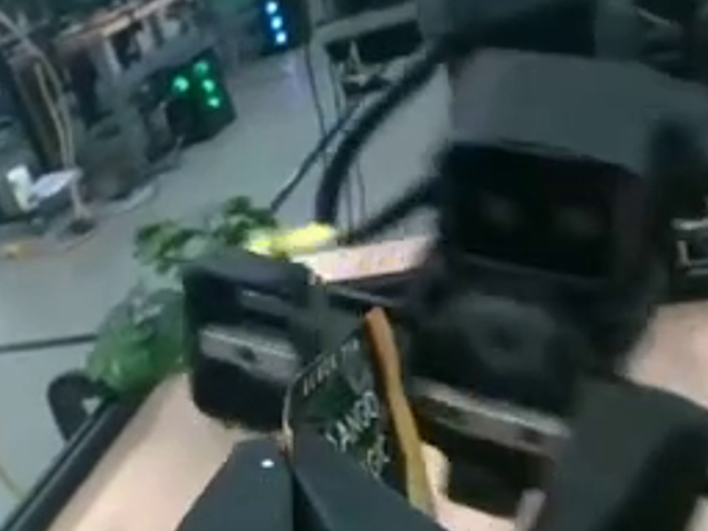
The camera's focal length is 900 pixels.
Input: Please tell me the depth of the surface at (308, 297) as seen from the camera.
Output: 24.8 cm.
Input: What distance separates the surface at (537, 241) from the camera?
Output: 23.2 cm.
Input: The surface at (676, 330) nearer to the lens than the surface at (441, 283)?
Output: Nope.
